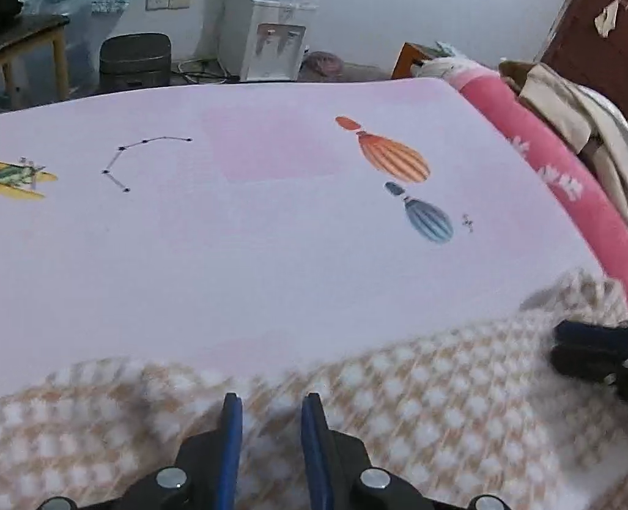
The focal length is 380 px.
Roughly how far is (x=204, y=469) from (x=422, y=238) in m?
0.204

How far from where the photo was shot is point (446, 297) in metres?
0.215

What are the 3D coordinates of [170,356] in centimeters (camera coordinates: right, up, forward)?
(-5.9, -4.1, 14.4)

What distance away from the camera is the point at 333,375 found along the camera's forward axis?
0.133 m

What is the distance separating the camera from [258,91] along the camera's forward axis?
0.321 m

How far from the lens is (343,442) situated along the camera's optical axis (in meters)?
0.089

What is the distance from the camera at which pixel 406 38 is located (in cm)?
164.4

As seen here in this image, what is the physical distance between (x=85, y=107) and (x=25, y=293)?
18.2cm

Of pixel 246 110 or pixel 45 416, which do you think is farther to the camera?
pixel 246 110

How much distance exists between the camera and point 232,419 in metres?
0.096

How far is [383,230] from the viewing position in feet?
0.775

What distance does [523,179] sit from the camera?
327mm

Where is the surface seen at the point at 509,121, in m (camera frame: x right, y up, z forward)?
(0.243, 0.172, 0.400)

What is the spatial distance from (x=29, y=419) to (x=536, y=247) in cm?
34.6

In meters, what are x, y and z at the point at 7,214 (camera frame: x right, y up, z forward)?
(-0.172, 0.032, 0.162)

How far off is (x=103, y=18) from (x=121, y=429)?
1.431 meters

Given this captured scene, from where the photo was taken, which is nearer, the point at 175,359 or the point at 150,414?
the point at 150,414

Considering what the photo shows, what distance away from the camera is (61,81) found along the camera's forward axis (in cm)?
68.7

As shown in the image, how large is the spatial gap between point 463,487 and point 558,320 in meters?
0.137

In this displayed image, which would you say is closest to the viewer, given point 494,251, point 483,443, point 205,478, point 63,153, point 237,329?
point 205,478

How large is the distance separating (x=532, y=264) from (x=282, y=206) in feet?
0.650

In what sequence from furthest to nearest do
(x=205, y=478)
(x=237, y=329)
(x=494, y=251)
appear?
(x=494, y=251)
(x=237, y=329)
(x=205, y=478)

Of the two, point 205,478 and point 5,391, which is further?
point 5,391
